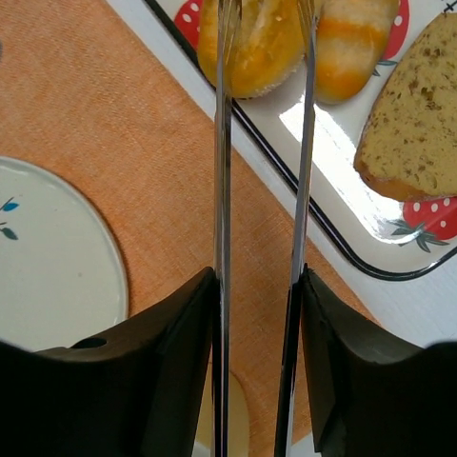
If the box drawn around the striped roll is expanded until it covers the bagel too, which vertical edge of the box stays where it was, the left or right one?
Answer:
Right
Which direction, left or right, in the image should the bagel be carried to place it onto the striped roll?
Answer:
Right
